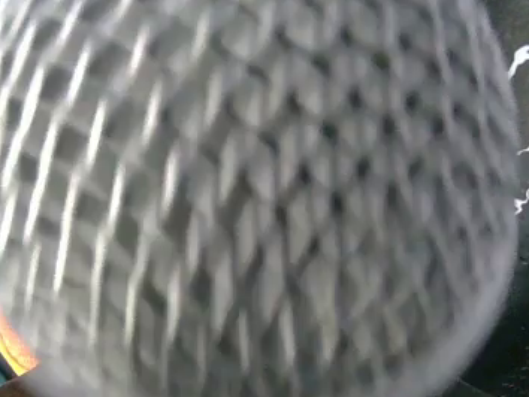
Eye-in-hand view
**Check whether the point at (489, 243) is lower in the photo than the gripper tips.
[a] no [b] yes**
[a] no

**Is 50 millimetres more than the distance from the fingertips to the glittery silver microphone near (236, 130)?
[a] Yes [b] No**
[b] No

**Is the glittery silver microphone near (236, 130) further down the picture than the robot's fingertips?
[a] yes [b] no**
[b] no

